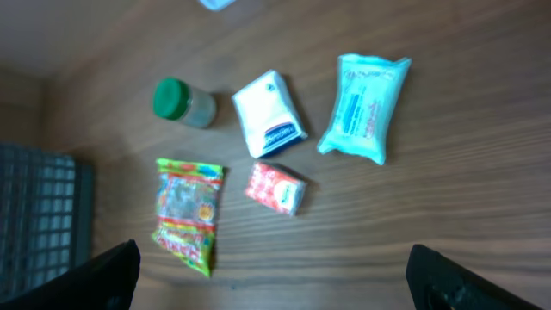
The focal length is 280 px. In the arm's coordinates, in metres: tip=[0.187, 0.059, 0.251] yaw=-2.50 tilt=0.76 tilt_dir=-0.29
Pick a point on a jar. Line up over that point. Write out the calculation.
Jar: at (182, 102)
Where the gripper would land: (387, 216)
Gap right in the picture ≈ -0.272 m
Gap up in the picture ≈ 0.163 m
Picture right, in the arm's axes = (cos(yaw), sin(yaw)) = (cos(-2.50), sin(-2.50)) = (-0.801, -0.598)
Picture up, in the arm's axes = (-sin(yaw), cos(yaw)) = (0.598, -0.801)
Move = gap right · picture right + gap up · picture up = -0.272 · (-0.801, -0.598) + 0.163 · (0.598, -0.801) = (0.315, 0.032) m
New position = tip + move = (0.187, 0.059) + (0.315, 0.032) = (0.502, 0.091) m
Length of the move = √(0.315² + 0.032²) = 0.317 m
Lined up before moving (within 0.02 m)? 0.317 ≥ 0.02, so no
